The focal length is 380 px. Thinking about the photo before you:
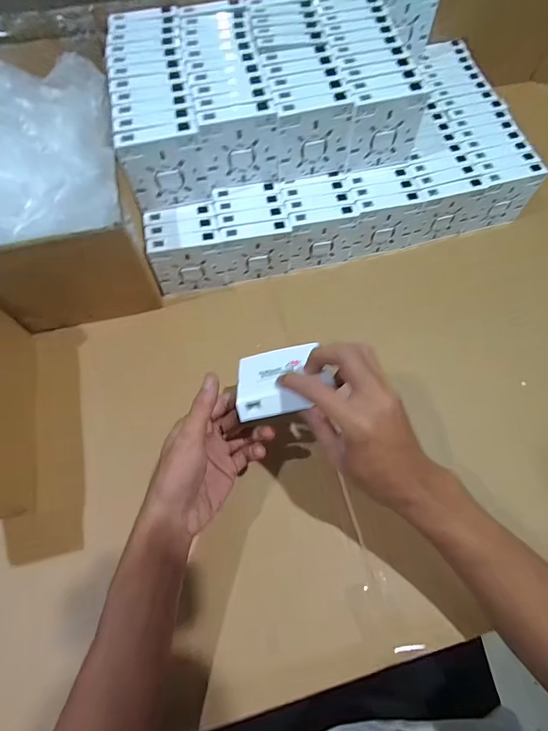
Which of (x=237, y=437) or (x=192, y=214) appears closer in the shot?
(x=237, y=437)

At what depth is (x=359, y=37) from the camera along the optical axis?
0.456 m

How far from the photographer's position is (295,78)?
0.426 meters

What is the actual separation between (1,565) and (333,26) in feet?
2.358

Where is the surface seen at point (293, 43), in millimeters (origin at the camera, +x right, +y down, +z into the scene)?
(23, -384, 452)

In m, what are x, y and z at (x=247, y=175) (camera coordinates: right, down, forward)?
(-0.033, -0.236, 0.469)

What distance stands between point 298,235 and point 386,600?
0.410m

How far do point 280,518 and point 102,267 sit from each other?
0.325 m

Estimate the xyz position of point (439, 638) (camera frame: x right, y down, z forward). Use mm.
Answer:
(153, 253, 351)

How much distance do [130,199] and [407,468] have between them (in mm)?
397

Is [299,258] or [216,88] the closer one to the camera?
[216,88]

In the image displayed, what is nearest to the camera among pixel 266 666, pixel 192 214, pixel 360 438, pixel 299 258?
pixel 360 438

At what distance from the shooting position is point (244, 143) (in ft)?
1.409

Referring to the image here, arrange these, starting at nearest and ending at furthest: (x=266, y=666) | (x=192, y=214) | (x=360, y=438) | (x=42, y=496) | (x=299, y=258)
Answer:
(x=360, y=438) → (x=266, y=666) → (x=42, y=496) → (x=192, y=214) → (x=299, y=258)

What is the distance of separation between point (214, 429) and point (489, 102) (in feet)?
1.952

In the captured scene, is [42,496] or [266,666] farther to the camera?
[42,496]

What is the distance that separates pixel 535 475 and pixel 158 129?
0.645 m

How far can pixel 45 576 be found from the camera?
0.381 m

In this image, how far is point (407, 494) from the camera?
0.292 m

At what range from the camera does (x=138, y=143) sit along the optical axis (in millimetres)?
384

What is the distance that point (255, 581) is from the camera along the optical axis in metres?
0.373

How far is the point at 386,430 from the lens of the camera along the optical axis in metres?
0.278

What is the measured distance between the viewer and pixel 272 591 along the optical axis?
1.212 ft
